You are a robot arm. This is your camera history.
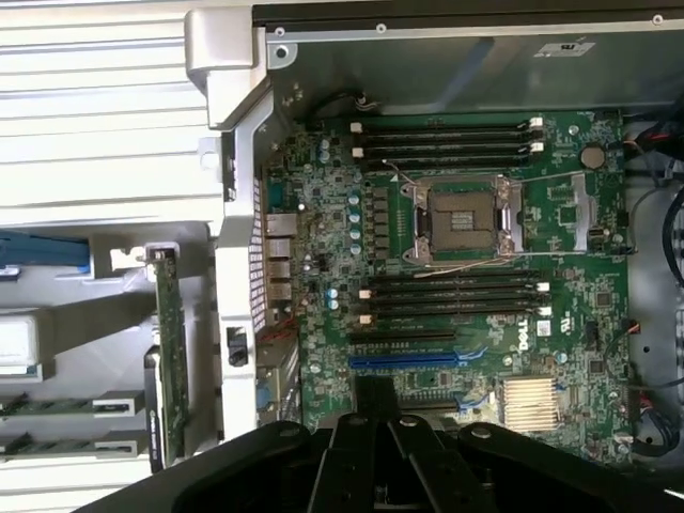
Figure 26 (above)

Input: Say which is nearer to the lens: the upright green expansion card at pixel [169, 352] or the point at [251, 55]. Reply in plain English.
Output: The point at [251, 55].
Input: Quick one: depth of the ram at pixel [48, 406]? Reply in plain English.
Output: Roughly 0.368 m.
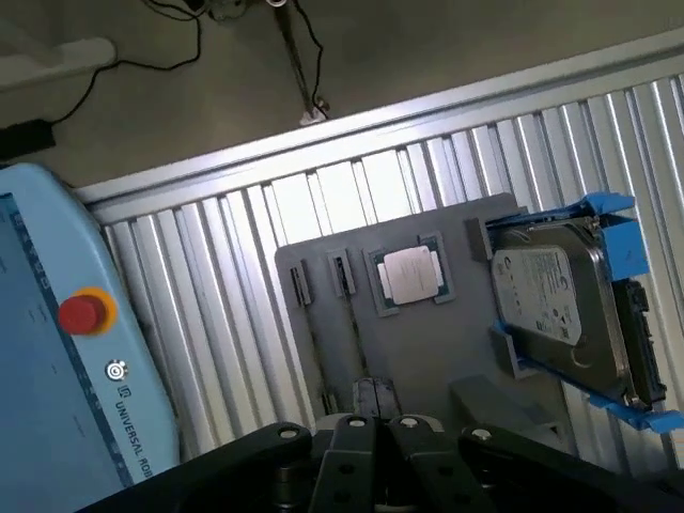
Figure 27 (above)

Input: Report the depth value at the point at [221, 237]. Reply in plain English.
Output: 0.361 m or so.
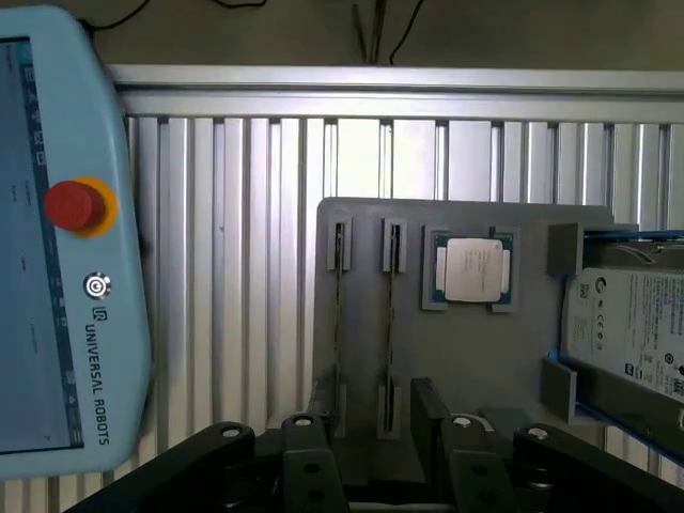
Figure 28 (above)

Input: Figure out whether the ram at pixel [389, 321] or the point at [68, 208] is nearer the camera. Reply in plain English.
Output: Closer: the point at [68, 208]
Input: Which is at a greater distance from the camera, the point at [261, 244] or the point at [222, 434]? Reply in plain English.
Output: The point at [261, 244].
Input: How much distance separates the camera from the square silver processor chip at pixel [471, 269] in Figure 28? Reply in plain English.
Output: About 0.278 m from the camera.
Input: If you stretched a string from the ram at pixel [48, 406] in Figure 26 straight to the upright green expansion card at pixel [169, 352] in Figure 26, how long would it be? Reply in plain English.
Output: 0.154 m or so.
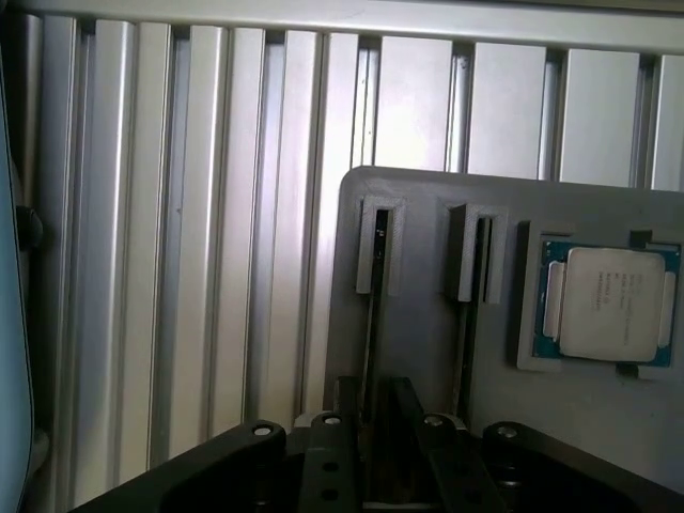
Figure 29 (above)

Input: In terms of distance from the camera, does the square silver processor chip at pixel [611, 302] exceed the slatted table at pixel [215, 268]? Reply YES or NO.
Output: NO.
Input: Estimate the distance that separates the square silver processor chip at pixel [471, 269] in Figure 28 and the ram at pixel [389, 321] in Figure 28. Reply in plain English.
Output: I'd say 0.065 m.
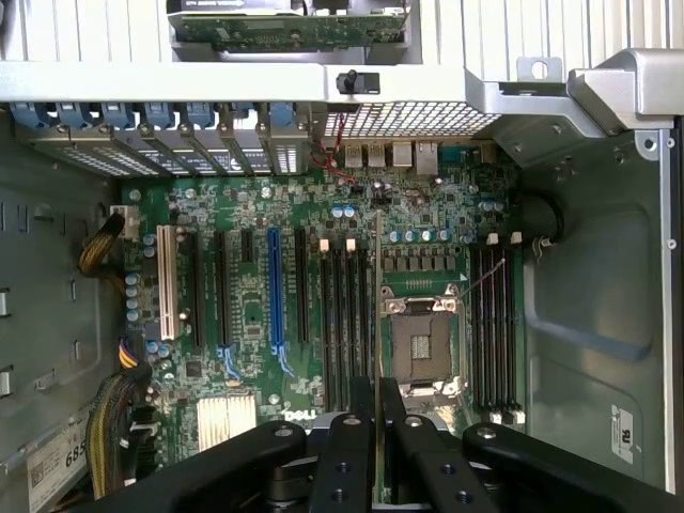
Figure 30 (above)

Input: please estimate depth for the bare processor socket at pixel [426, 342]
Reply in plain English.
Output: 0.347 m, roughly.
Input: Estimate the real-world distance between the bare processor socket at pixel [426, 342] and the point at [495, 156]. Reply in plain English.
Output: That's roughly 0.158 m.
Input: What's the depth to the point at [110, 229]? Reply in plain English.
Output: Around 0.263 m.
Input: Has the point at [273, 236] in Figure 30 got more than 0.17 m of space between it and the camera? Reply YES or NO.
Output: YES.
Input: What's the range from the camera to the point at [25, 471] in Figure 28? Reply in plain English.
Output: Maybe 0.273 m.
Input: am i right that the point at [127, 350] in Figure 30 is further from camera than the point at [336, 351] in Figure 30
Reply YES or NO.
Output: NO.
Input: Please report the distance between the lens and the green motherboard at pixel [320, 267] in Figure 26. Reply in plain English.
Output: 0.354 m.
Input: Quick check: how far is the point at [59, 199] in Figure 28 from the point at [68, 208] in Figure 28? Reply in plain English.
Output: Best guess: 0.008 m.
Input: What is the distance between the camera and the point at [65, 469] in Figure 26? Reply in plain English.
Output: It's about 0.383 m away.
